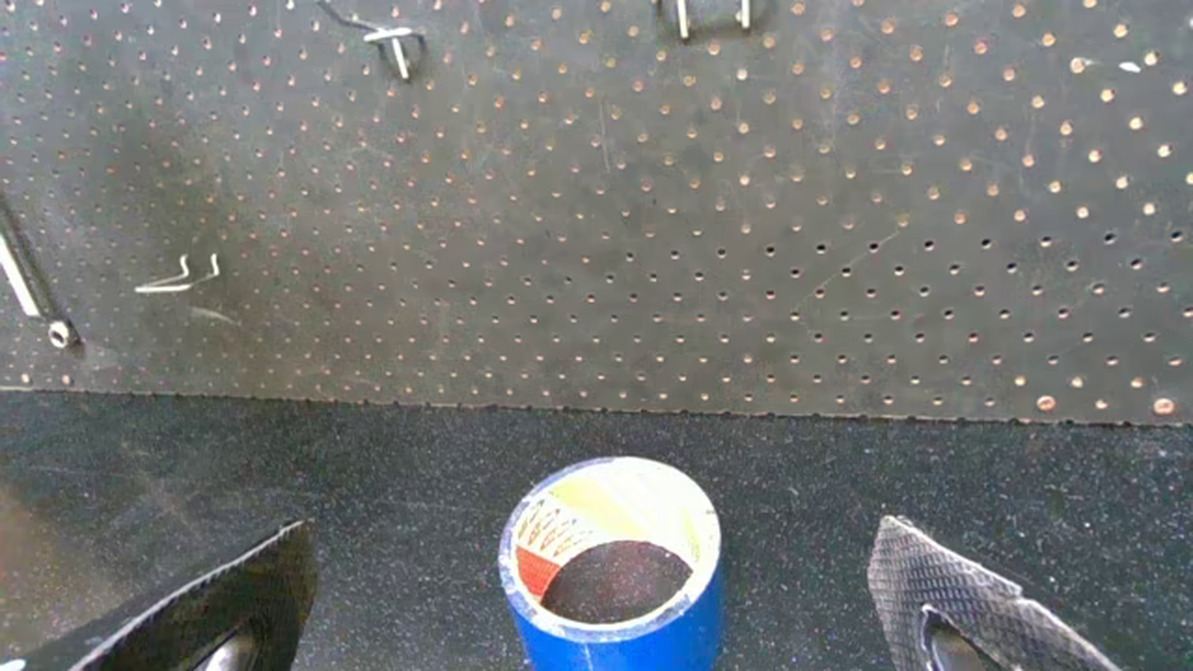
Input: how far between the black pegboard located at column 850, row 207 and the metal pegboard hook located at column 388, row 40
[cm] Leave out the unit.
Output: 26.4
